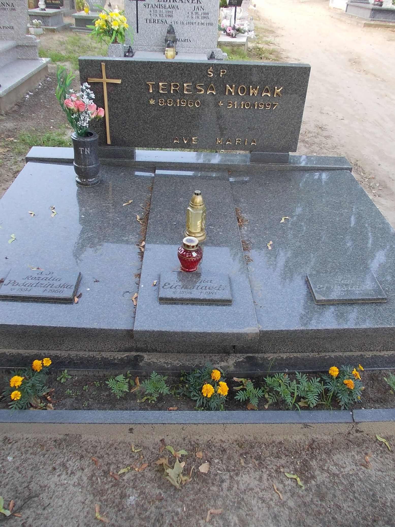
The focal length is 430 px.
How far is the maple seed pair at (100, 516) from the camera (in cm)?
127.1
